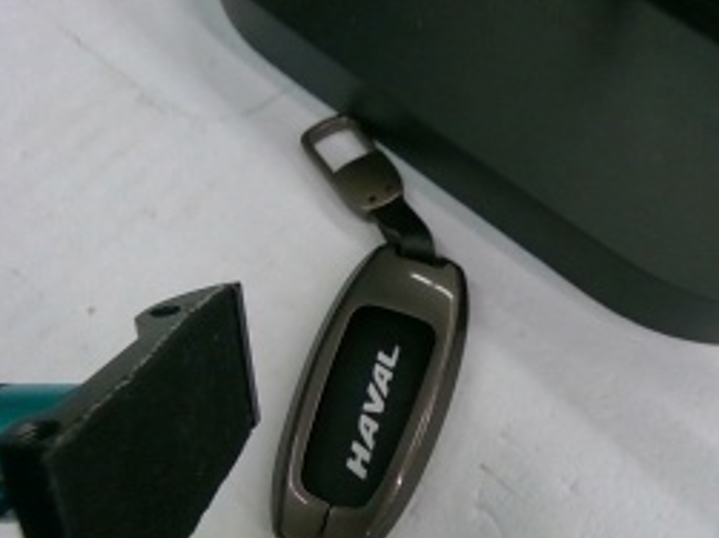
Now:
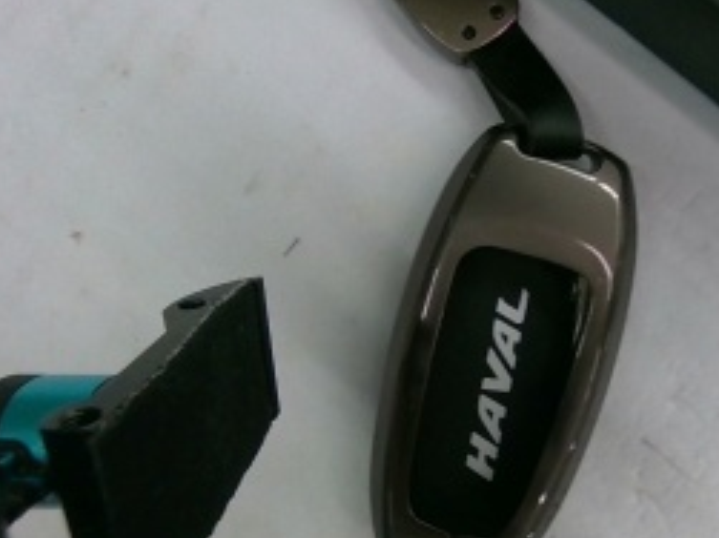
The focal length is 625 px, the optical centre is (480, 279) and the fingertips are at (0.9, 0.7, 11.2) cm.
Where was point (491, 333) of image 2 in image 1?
[372, 372]
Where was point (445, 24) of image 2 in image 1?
[357, 194]
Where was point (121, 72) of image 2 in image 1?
[150, 214]
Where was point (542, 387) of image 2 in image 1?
[404, 404]
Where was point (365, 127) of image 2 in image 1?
[301, 252]
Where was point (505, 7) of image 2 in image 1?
[394, 186]
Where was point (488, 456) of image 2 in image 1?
[363, 459]
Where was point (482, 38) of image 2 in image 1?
[379, 201]
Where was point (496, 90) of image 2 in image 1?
[385, 225]
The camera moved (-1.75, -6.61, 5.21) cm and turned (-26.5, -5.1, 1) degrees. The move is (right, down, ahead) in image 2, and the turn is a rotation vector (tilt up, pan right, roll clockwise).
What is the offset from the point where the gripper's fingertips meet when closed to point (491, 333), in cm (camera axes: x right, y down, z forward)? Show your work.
In image 1: (372, 372)
Lens distortion: small
Without the rotation = (372, 372) rotated by (26.5, 5.1, -1) degrees = (426, 77)
Parallax in y = 77 − 333 = -256 px
Pixels from centre = 77 − 279 = -202 px
Depth = (focal length × move down − pixels from centre × move ahead) / parallax = (625 × (-6.61) − (-202) × 5.21) / (-256) = (-4131.25 − (-1052.42)) / (-256) = -3078.83 / (-256) = 12.0 cm
Right of the camera = (x − centre x) × depth / focal length = (491 − 480) × 12.0 / 625 = 0.2 cm
Down from the camera = (y − centre y) × depth / focal length = (333 − 279) × 12.0 / 625 = 1.0 cm
Offset = (right, down, depth) − fingertips = (0.2, 1.0, 12.0) − (0.9, 0.7, 11.2) = (-0.7, 0.3, 0.8) cm
Would the fingertips close on that exact spot? maybe
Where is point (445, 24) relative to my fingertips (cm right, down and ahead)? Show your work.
In image 1: (357, 194)
Lens distortion: small
Without the rotation = (357, 194) rotated by (26.5, 5.1, -1) degrees = (392, -140)
Parallax in y = -140 − 24 = -164 px
Pixels from centre = -140 − 279 = -419 px
Depth = (focal length × move down − pixels from centre × move ahead) / parallax = (625 × (-6.61) − (-419) × 5.21) / (-164) = (-4131.25 − (-2182.99)) / (-164) = -1948.26 / (-164) = 11.9 cm
Right of the camera = (x − centre x) × depth / focal length = (445 − 480) × 11.9 / 625 = -0.7 cm
Down from the camera = (y − centre y) × depth / focal length = (24 − 279) × 11.9 / 625 = -4.9 cm
Offset = (right, down, depth) − fingertips = (-0.7, -4.9, 11.9) − (0.9, 0.7, 11.2) = (-1.6, -5.6, 0.7) cm
Would the fingertips close on that exact spot? no
